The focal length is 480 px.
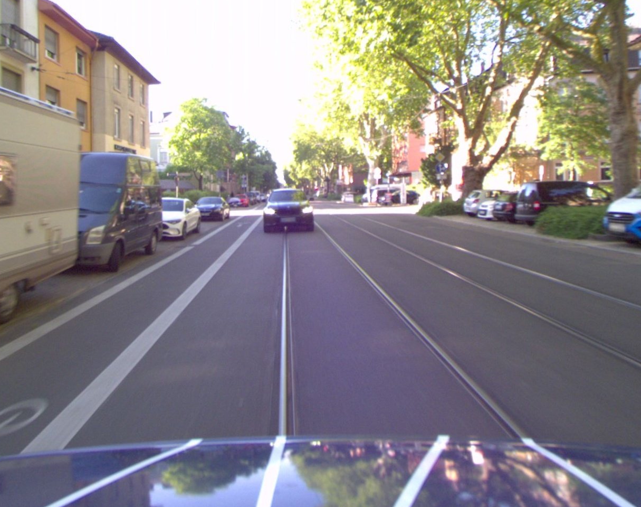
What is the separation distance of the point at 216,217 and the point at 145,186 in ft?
47.3

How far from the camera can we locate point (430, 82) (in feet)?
98.3

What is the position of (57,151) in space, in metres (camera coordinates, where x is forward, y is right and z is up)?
(6.68, -3.93, 1.51)

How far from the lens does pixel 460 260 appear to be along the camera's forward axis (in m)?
11.7

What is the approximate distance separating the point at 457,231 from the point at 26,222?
1637cm

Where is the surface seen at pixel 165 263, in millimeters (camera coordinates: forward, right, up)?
(12030, -4000, -223)

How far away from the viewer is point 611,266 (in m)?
11.0

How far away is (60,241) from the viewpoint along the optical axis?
713cm

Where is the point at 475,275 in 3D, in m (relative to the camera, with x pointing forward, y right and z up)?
(9.66, 2.90, -0.38)

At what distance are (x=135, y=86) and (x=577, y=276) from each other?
28913 millimetres

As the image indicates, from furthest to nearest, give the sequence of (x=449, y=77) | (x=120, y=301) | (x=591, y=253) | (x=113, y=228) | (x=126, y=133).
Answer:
(x=449, y=77)
(x=126, y=133)
(x=591, y=253)
(x=113, y=228)
(x=120, y=301)

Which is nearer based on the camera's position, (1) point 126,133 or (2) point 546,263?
(2) point 546,263

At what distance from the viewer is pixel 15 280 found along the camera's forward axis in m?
5.91

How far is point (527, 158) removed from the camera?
45.9m

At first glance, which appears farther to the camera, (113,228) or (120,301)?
(113,228)

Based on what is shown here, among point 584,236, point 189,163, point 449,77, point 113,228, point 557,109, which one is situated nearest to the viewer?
point 113,228

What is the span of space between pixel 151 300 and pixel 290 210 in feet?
37.3

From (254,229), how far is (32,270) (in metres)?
14.7

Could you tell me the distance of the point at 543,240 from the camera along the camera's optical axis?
16.4m

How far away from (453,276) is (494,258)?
9.67ft

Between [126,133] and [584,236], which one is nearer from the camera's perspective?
[584,236]

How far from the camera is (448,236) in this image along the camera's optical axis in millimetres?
17659

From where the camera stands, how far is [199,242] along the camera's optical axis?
16.7 m
